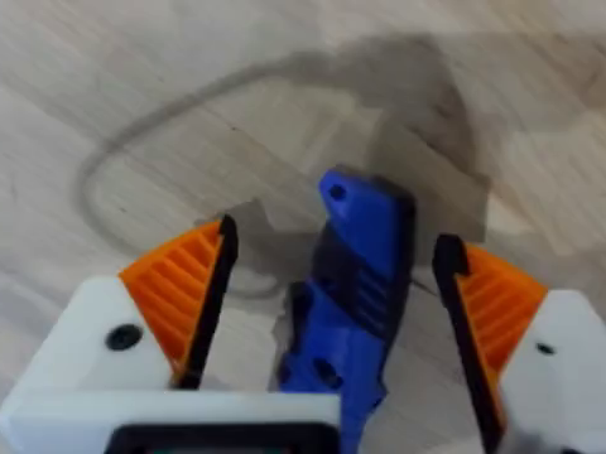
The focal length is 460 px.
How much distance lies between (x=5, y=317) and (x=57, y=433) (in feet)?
0.531

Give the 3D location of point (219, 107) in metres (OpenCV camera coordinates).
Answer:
(-0.038, -0.054, 0.211)

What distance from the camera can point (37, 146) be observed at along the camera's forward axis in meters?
0.222

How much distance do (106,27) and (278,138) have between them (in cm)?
8.6

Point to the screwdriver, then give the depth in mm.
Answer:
(356, 296), 199 mm

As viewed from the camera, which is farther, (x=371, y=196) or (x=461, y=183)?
(x=461, y=183)

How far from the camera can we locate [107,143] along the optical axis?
22.0 cm

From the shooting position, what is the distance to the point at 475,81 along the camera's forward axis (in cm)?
19.9

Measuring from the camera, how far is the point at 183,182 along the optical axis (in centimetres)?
22.4

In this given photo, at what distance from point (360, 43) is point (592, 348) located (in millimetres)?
148

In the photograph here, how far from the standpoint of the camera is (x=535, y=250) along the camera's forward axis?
0.736ft

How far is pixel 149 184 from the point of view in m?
0.225

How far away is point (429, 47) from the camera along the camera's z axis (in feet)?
0.641

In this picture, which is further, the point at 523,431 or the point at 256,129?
the point at 256,129

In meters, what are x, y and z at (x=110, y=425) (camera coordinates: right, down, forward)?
(-0.048, 0.050, 0.120)

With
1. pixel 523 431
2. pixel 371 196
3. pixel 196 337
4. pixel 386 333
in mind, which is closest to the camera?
pixel 523 431

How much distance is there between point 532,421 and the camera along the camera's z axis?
0.121 m

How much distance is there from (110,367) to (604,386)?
14.7 cm
